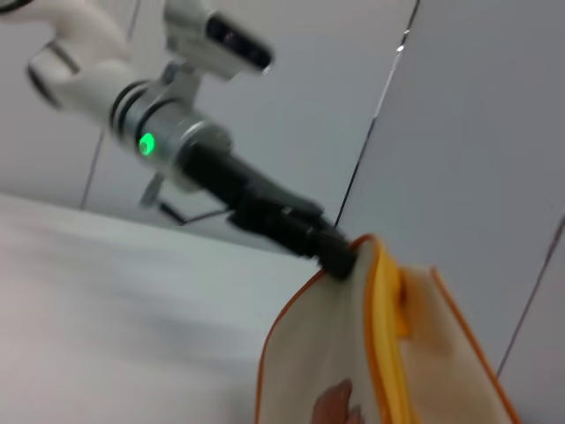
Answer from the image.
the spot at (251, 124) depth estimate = 35.4 inches
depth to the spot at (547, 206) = 25.4 inches
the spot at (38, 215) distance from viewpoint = 30.6 inches
